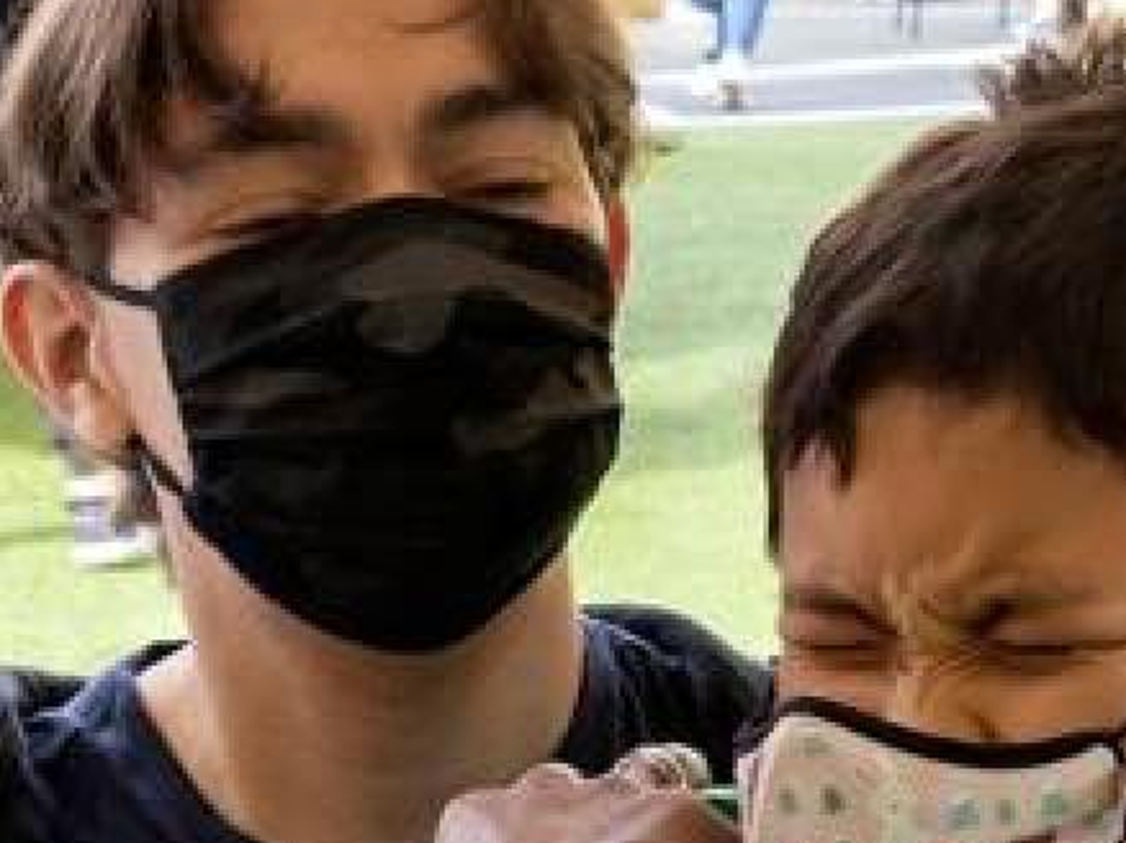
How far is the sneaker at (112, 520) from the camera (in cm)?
686.7
